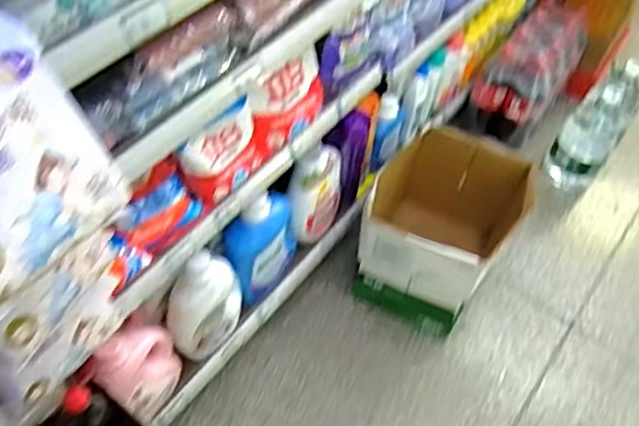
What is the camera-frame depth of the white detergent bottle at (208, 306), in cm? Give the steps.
Edges: (202, 250), (202, 360)
True size across the line of sight ~ 21.8 cm
Size in the image = 360 - 250 = 110 px
Focal length ~ 630 px
Distance from the camera = focal length * true size / size in the image = 630 * 21.8 / 110 = 124.9 cm
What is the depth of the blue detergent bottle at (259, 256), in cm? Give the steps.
Edges: (259, 195), (259, 302)
True size across the line of sight ~ 22.8 cm
Size in the image = 302 - 195 = 107 px
Distance from the camera = focal length * true size / size in the image = 630 * 22.8 / 107 = 134.2 cm
